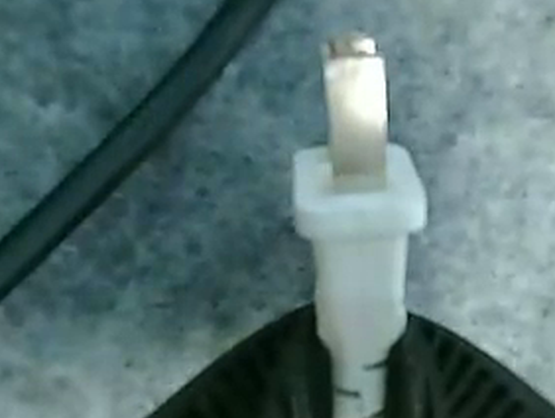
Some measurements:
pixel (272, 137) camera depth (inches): 5
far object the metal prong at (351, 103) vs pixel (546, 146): pixel (546, 146)
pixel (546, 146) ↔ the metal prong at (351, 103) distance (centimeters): 4
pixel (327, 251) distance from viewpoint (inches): 4
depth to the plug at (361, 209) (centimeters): 10
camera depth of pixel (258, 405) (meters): 0.11
